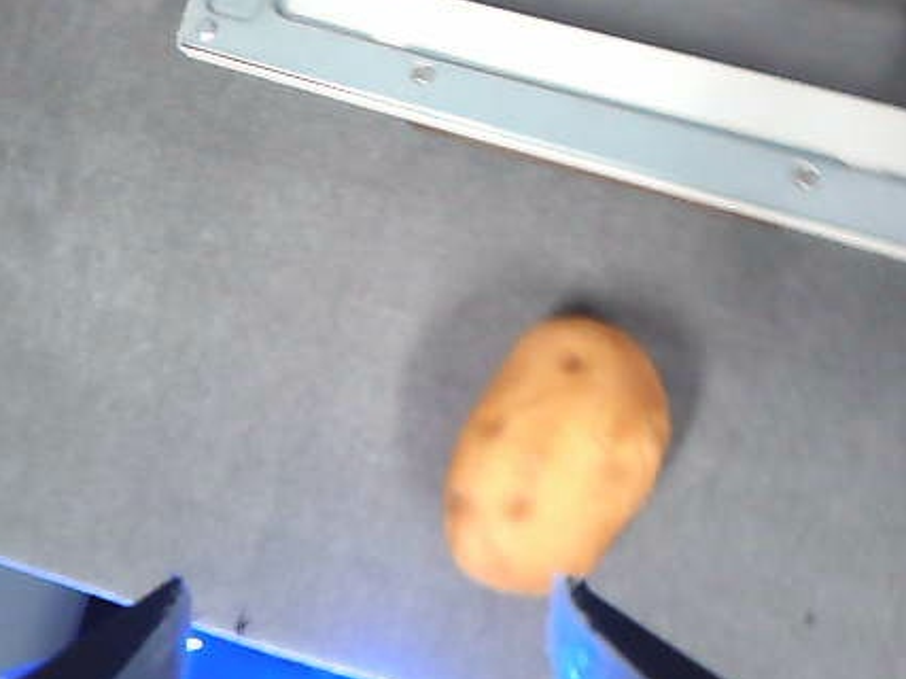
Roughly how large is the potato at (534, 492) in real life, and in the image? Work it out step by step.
True size: about 9.1 cm
Opposite edges: (478, 580), (632, 340)
Size in the image = sqrt((632 - 478)^2 + (580 - 340)^2) = 285 px
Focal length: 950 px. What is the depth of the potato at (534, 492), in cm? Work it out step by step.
Distance from the camera = focal length * true size / size in the image = 950 * 9.1 / 285 = 30.3 cm
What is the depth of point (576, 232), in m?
0.348
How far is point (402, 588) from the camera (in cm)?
35.9
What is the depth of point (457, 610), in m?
0.356
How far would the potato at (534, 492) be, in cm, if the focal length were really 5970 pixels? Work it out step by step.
Distance from the camera = focal length * true size / size in the image = 5970 * 9.1 / 285 = 190.6 cm
